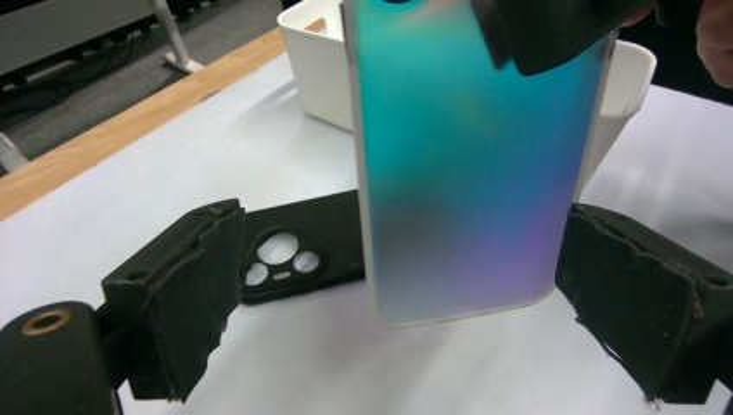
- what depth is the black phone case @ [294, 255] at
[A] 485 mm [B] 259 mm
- B
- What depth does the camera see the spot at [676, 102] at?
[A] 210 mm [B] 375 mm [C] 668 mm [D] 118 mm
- B
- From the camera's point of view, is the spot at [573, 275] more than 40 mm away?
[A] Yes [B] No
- A
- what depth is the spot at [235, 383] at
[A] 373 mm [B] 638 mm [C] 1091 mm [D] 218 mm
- D
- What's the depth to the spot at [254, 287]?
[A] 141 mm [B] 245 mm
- B
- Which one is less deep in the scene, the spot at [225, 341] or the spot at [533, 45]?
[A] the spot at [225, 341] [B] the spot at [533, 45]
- B
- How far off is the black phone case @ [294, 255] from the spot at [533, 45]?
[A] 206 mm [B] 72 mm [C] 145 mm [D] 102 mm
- A
